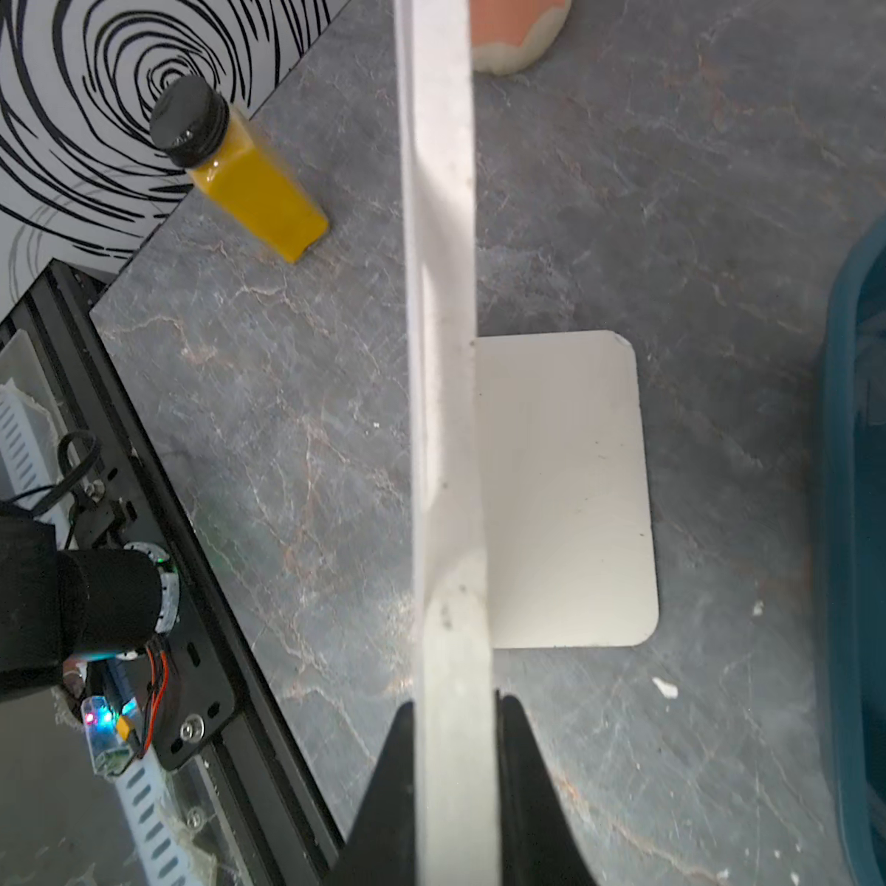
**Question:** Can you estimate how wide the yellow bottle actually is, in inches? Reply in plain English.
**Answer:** From the image, the width of the yellow bottle is estimated at 1.6 inches.

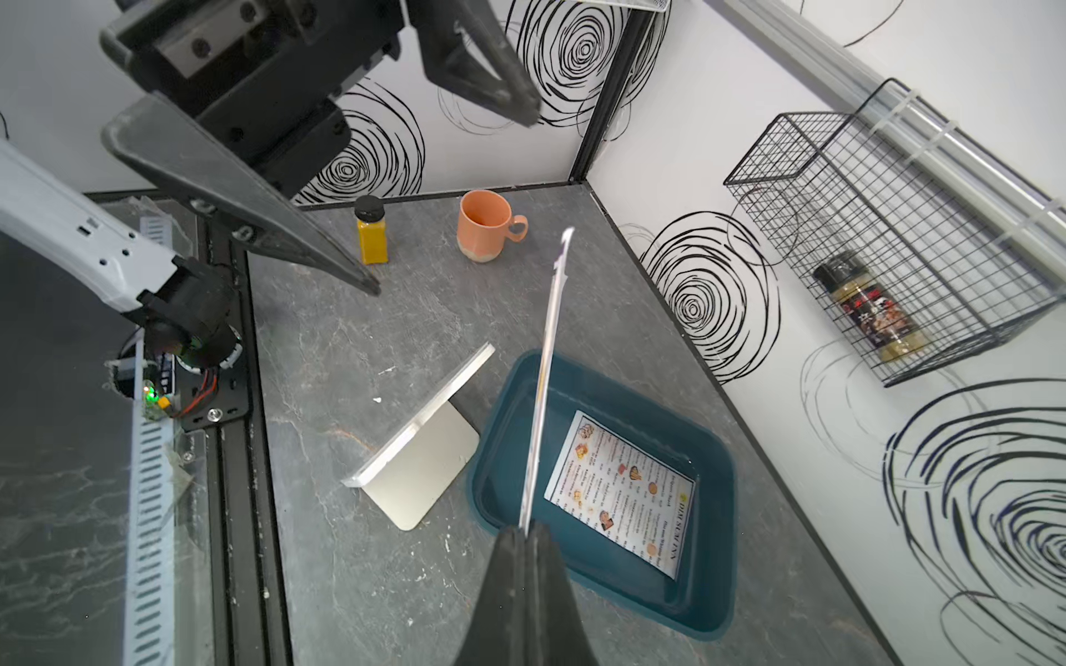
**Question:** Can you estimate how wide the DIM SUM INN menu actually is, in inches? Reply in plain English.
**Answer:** From the image, the width of the DIM SUM INN menu is estimated at 5.3 inches.

